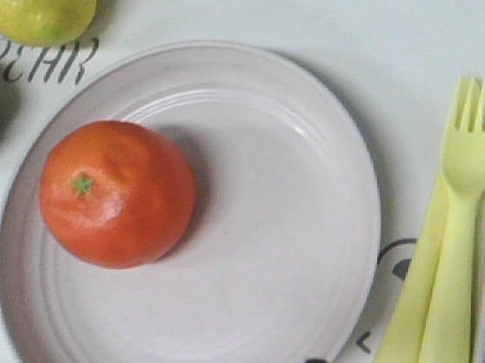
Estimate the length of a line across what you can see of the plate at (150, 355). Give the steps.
True span ~ 19.6 cm
Opposite edges: (20, 360), (351, 119)
Span in the image = sqrt((351 - 20)**2 + (360 - 119)**2) = 409 px
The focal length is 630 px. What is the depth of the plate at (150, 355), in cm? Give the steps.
Depth = focal length * true span / span in the image = 630 * 19.6 / 409 = 30.2 cm
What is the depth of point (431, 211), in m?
0.288
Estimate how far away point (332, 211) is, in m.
0.308
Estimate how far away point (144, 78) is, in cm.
35.3
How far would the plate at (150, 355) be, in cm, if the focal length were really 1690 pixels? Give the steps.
Depth = focal length * true span / span in the image = 1690 * 19.6 / 409 = 81.0 cm
